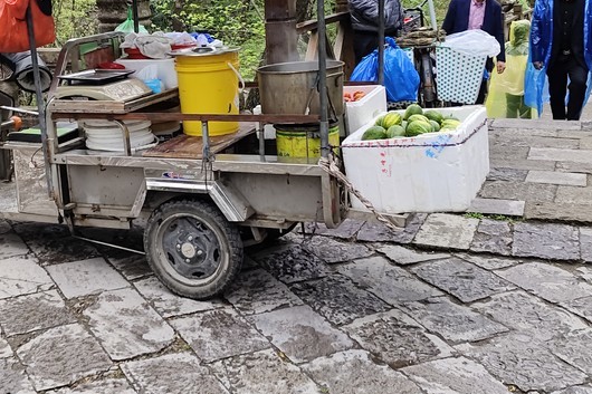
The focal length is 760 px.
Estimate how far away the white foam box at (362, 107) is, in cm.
453.5
